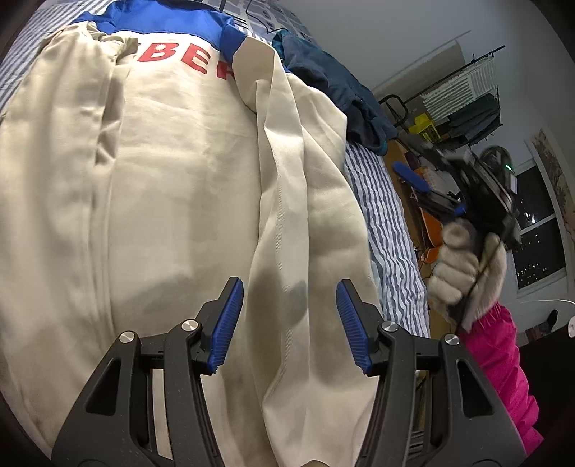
Query: The surface at [372, 104] further away than the surface at [289, 227]? Answer yes or no.
Result: Yes
Query: The surface at [241, 345] further away than the surface at [151, 334]? Answer yes or no.
Result: Yes
Query: The surface at [286, 190] further away than the surface at [165, 256]? Answer yes or no.
Result: Yes
